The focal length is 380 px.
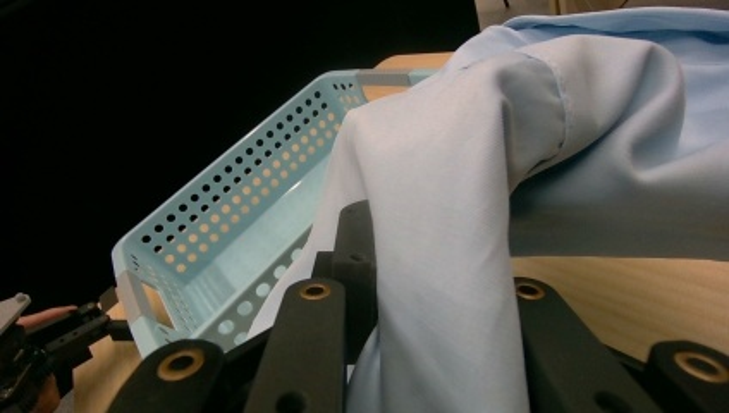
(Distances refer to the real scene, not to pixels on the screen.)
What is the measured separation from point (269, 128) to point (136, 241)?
176 mm

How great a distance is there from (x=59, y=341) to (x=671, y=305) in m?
0.455

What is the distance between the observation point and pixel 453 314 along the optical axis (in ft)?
0.219

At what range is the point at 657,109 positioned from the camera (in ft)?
0.282

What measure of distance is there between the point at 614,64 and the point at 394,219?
0.214ft

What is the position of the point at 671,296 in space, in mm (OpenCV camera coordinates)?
(169, 50, 204)

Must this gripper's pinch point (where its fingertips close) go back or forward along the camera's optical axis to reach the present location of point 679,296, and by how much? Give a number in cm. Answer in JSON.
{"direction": "forward", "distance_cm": 9.0}

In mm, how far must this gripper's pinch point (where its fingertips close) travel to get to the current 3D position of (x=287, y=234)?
287

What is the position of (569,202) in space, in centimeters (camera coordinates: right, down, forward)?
(5.1, -0.1, 9.2)

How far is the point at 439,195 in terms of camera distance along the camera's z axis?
0.077m

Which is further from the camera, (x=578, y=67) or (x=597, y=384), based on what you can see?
(x=578, y=67)

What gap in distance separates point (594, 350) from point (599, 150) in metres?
0.049

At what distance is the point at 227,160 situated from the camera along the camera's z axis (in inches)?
15.59

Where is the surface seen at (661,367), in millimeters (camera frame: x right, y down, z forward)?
(47, 25, 59)

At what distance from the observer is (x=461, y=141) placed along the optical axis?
0.255ft

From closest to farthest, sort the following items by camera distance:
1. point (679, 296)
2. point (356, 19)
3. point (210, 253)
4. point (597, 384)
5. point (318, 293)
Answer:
1. point (597, 384)
2. point (318, 293)
3. point (679, 296)
4. point (210, 253)
5. point (356, 19)

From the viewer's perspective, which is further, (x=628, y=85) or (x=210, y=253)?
(x=210, y=253)

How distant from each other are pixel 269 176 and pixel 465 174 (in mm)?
376

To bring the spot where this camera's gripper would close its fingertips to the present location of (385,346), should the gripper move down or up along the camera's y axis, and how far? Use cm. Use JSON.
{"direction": "down", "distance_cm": 2.2}

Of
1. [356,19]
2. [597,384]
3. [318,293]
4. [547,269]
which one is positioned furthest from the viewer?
[356,19]

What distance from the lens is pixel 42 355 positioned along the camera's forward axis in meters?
0.311

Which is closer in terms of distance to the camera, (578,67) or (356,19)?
(578,67)

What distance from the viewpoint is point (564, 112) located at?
0.085m

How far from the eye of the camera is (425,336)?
0.070 metres

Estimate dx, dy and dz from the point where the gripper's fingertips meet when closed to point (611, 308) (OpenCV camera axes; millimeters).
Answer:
(133, 52, 100)

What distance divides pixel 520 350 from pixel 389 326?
2.5 centimetres

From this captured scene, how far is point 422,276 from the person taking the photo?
0.240ft
